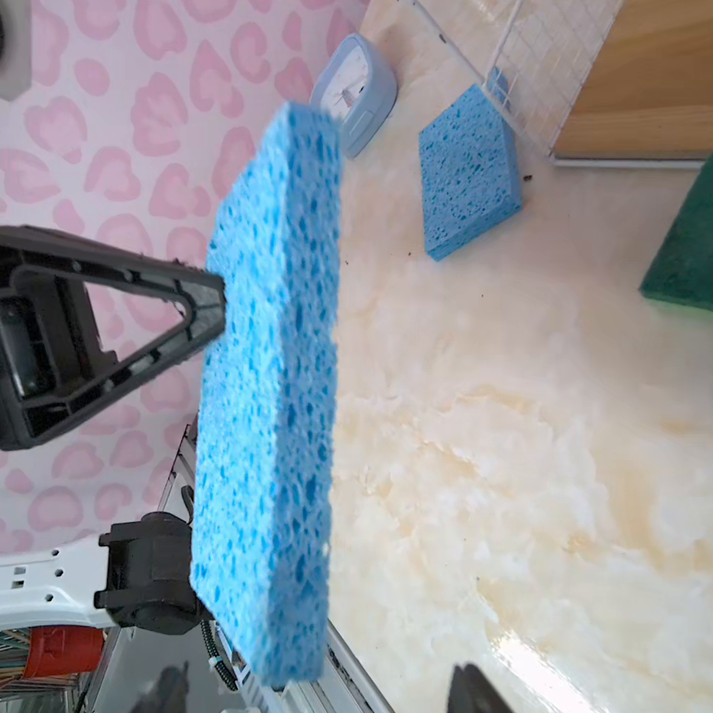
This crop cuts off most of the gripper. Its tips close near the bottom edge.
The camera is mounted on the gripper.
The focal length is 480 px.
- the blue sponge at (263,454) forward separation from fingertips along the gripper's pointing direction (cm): 3.8
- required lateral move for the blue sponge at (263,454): left
